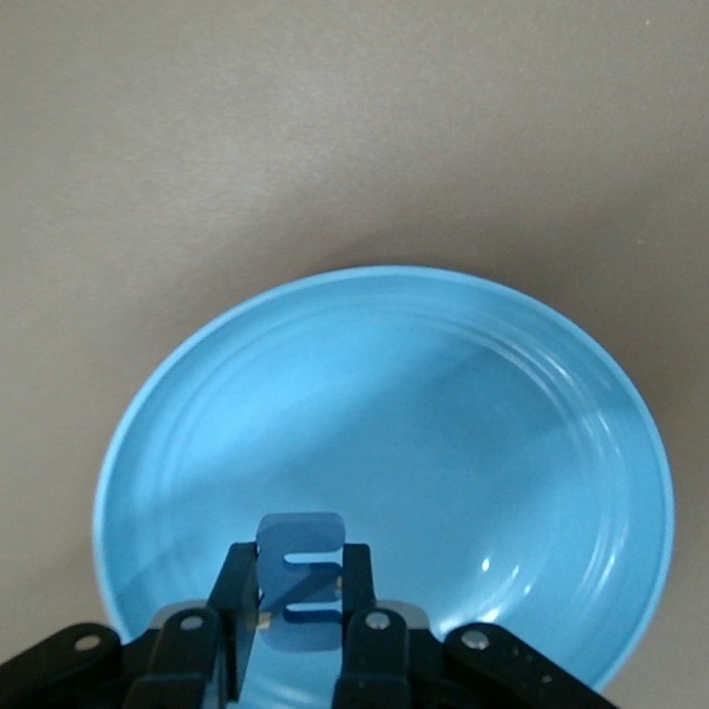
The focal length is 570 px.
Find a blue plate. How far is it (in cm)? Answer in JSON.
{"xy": [426, 405], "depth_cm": 19.9}
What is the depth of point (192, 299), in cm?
19.7
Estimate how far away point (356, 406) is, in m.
0.199
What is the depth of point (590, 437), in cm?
19.6
